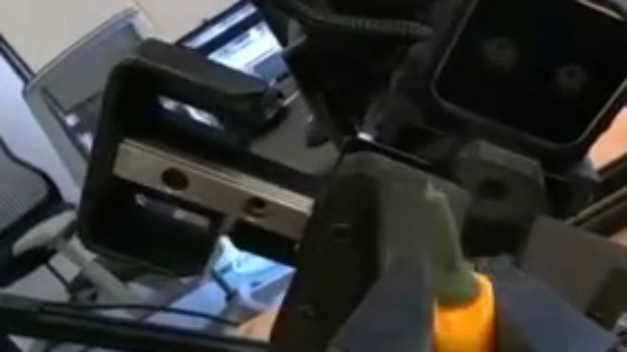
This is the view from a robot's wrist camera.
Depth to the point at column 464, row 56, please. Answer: Relative to the camera, the point at column 464, row 56 sits at a depth of 17.1 cm.
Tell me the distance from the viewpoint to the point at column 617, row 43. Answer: The picture puts the point at column 617, row 43 at a depth of 15.6 cm.
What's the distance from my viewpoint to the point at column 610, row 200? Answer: The point at column 610, row 200 lies at roughly 59.1 cm from the camera.
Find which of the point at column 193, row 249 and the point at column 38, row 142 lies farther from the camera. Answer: Of the point at column 193, row 249 and the point at column 38, row 142, the more remote from the camera is the point at column 38, row 142.
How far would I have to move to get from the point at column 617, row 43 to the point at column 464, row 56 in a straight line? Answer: The distance from the point at column 617, row 43 to the point at column 464, row 56 is 3.6 cm.
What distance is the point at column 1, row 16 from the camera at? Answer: The distance from the camera to the point at column 1, row 16 comes out to 312.3 cm.
